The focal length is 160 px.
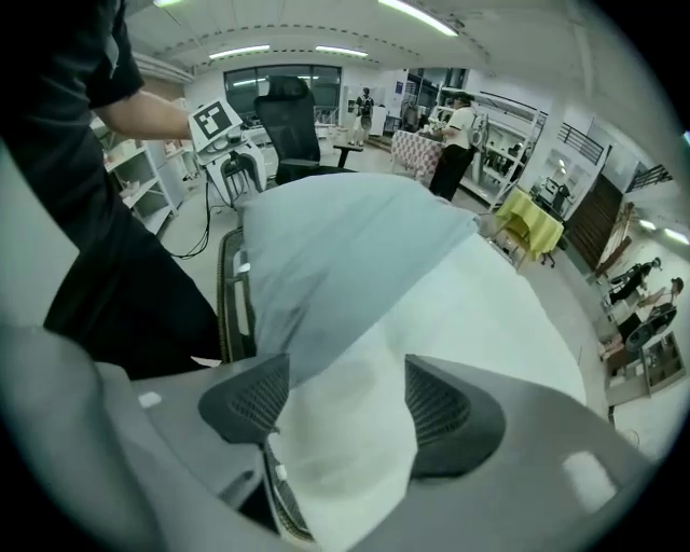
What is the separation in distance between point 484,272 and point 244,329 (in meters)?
0.57

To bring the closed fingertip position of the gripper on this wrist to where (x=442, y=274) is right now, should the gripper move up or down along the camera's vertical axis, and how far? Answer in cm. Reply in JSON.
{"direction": "up", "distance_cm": 5.8}

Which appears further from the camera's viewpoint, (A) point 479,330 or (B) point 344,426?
(A) point 479,330

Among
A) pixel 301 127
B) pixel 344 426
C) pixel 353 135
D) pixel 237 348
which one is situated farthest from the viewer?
pixel 353 135

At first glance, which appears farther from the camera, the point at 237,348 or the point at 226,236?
the point at 226,236

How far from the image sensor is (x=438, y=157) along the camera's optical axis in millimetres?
1694

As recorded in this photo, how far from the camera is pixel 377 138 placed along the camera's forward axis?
14.215ft

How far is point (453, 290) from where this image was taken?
0.32 m

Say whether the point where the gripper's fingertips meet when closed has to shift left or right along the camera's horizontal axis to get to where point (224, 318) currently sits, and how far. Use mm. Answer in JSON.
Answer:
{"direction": "left", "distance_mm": 206}

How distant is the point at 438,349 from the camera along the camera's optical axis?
0.24m

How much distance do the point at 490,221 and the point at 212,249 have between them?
3647 mm

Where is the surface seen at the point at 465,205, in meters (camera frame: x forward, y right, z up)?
(2.142, 1.963, 1.153)

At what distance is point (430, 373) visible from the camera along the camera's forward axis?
0.06 meters

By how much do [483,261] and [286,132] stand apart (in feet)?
4.21

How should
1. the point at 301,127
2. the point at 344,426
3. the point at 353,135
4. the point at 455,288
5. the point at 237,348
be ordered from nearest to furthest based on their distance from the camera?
the point at 344,426 < the point at 237,348 < the point at 455,288 < the point at 301,127 < the point at 353,135

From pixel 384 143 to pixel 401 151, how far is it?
9.168ft

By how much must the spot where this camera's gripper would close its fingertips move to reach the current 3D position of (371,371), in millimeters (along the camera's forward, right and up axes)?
(116, 49, -90)

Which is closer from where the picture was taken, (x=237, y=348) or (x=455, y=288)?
(x=237, y=348)

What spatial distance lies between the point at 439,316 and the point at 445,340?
0.154 feet

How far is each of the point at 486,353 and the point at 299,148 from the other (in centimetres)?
143.8

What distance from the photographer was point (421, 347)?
248mm

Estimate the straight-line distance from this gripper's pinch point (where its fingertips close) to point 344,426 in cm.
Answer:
16.9

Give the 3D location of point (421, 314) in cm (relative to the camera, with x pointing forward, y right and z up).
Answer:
(28.3, 14.5, -7.1)

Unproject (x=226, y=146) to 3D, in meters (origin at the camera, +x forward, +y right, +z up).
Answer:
(0.212, -0.216, 0.242)

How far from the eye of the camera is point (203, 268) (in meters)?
1.20

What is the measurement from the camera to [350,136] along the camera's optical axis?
13.352 ft

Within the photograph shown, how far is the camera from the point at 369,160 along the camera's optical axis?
305.0cm
